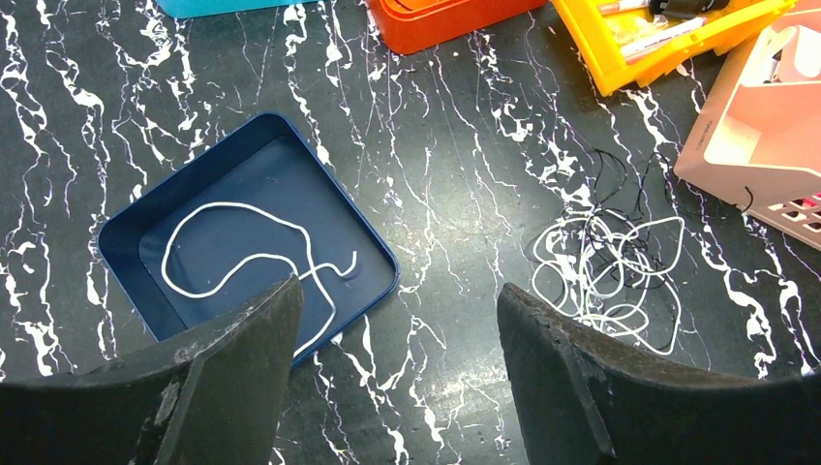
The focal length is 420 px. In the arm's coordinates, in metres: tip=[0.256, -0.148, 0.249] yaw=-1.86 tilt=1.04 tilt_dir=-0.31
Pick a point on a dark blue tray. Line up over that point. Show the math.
Dark blue tray: pixel (126, 228)
Where the gripper would land: (392, 299)
Gap right in the image ≈ -0.227 m
Gap up in the image ≈ 0.059 m
Image right, in the arm's axes = (cos(yaw), sin(yaw)) = (cos(-1.86), sin(-1.86)) = (-0.285, -0.958)
Image up, in the arm's axes = (-sin(yaw), cos(yaw)) = (0.958, -0.285)
Move = gap right · image right + gap up · image up = -0.227 · (-0.285, -0.958) + 0.059 · (0.958, -0.285) = (0.121, 0.201) m
Target = tip + move = (0.256, -0.148) + (0.121, 0.201) = (0.377, 0.053) m
Length of the move = √(0.121² + 0.201²) = 0.235 m
Lined up before the move (within 0.02 m)? 0.235 ≥ 0.02, so no
